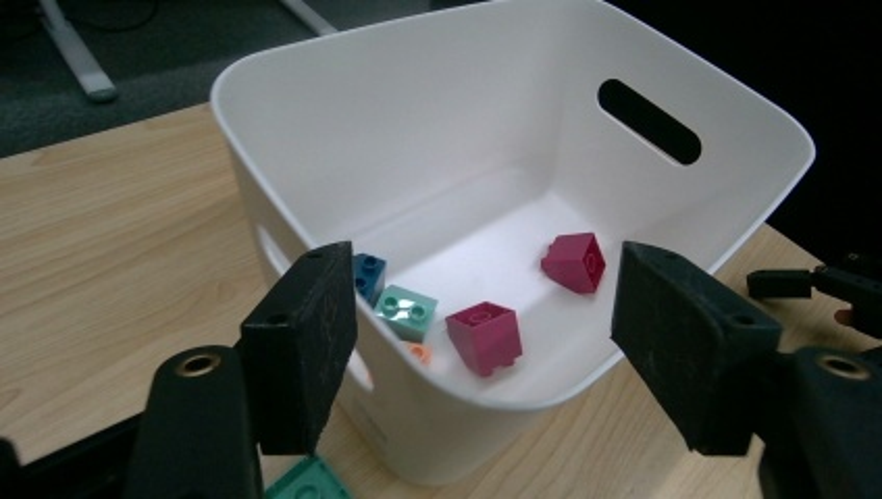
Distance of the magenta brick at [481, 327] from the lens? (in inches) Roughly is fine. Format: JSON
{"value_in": 10}
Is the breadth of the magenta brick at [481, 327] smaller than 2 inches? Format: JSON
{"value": true}
